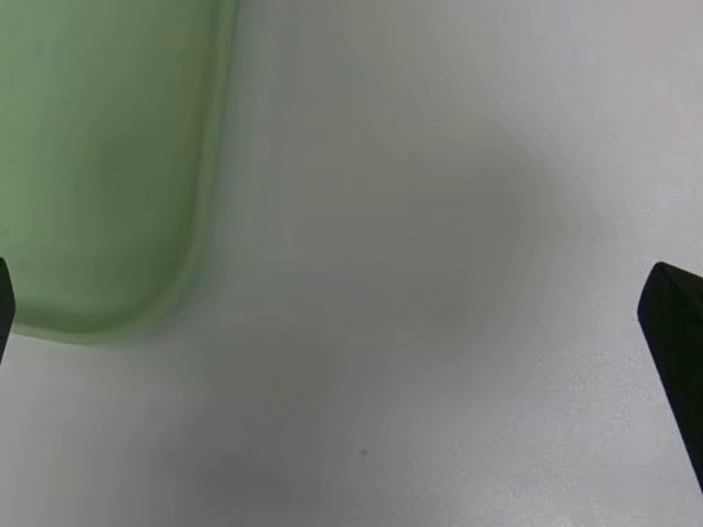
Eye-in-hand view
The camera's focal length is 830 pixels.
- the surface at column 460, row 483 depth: 21.3 cm.
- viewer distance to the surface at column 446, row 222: 21.1 cm.
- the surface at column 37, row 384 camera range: 22.6 cm.
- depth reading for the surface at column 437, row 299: 21.2 cm.
